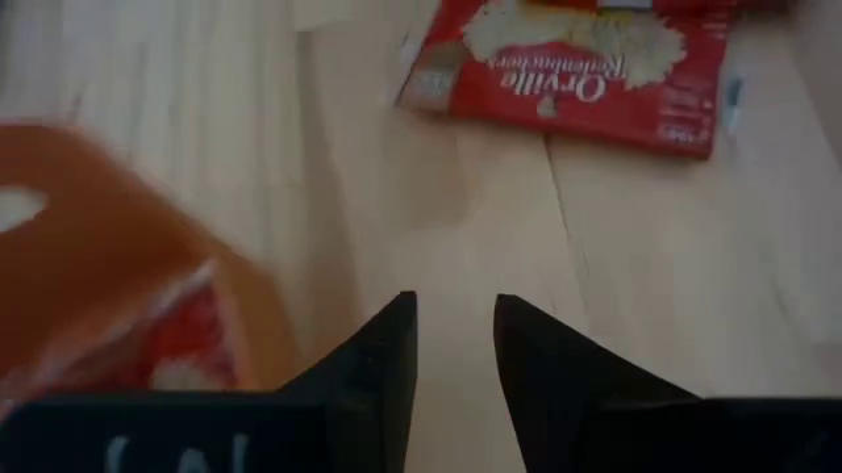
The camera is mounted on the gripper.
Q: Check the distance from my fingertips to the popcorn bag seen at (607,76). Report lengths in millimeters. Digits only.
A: 186
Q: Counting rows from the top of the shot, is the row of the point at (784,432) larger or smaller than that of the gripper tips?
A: larger
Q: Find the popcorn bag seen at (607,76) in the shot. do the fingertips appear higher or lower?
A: lower
